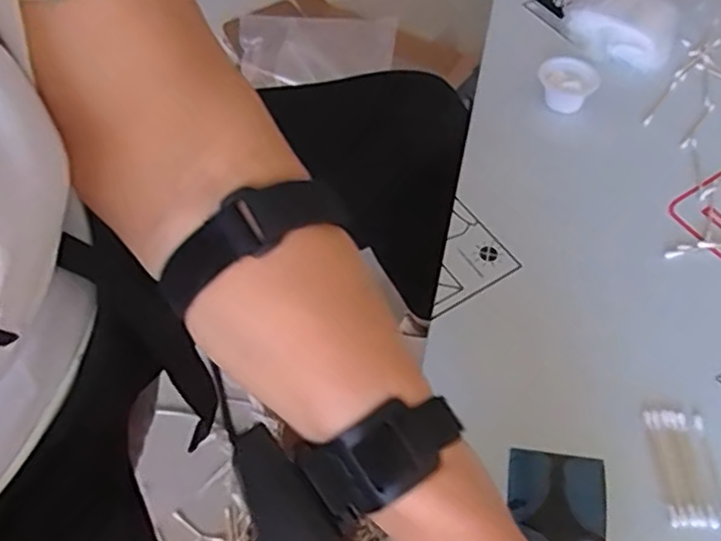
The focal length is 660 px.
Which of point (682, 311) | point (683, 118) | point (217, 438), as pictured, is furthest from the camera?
point (217, 438)

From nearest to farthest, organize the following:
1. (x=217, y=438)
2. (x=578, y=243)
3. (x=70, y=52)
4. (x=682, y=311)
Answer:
1. (x=70, y=52)
2. (x=682, y=311)
3. (x=578, y=243)
4. (x=217, y=438)

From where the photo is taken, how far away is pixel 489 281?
47.9 centimetres

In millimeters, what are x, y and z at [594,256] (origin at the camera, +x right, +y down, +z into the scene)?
(183, -11, 489)

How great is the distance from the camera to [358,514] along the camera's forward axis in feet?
0.93

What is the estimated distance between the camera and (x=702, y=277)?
468 millimetres

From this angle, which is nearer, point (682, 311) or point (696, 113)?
point (682, 311)

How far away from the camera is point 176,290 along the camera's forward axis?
310 mm

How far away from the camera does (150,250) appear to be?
11.97 inches

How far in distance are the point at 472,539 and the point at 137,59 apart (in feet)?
0.72

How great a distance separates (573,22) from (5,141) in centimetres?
56.8

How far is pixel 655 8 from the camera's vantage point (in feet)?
2.06

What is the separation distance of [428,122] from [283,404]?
35.6 centimetres

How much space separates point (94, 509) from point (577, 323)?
1.048 feet

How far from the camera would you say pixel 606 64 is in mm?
607

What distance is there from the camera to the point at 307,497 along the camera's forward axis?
28.2 centimetres

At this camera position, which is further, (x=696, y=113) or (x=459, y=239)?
(x=696, y=113)

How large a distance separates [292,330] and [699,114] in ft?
1.58

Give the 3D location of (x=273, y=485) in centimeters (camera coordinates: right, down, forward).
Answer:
(-3.5, 9.0, 28.6)

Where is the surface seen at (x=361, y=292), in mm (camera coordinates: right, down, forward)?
(2, 9, 291)

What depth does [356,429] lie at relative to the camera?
27.4cm

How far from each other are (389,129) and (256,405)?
471 mm

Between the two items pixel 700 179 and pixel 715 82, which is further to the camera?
pixel 715 82
